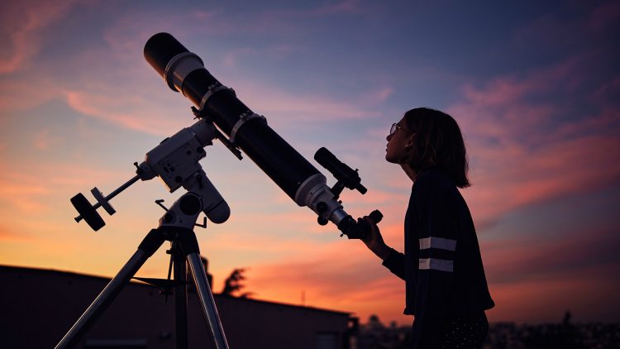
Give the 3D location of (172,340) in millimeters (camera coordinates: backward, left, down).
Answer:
(-11875, 3158, 3803)

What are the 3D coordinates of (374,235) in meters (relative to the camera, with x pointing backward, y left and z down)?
(-3.11, -0.39, 0.37)

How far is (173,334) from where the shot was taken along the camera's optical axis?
1170cm

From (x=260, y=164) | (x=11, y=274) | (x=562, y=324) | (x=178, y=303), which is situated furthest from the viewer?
(x=562, y=324)

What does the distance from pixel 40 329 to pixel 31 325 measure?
0.20m

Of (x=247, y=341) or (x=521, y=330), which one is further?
(x=521, y=330)

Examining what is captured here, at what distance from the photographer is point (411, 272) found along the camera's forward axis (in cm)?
233

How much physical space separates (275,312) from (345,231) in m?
13.5

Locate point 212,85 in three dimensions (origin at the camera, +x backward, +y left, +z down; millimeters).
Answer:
(-4582, 867, -787)

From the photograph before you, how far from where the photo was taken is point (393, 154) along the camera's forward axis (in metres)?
2.77

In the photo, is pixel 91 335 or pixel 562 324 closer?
pixel 91 335

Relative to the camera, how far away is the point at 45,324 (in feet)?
31.2

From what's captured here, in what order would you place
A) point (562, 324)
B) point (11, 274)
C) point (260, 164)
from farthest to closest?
1. point (562, 324)
2. point (11, 274)
3. point (260, 164)

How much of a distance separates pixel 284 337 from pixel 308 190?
1380cm

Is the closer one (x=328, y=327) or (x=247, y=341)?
(x=247, y=341)

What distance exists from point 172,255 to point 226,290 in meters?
34.2

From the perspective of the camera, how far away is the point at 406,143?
2729 millimetres

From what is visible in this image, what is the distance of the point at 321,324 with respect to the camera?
64.2 ft

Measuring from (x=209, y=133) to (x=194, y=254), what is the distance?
1.22 metres

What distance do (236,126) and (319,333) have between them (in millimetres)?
16473

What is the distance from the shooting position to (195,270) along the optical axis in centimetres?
335

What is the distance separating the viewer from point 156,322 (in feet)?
38.1

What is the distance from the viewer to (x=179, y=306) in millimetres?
3564
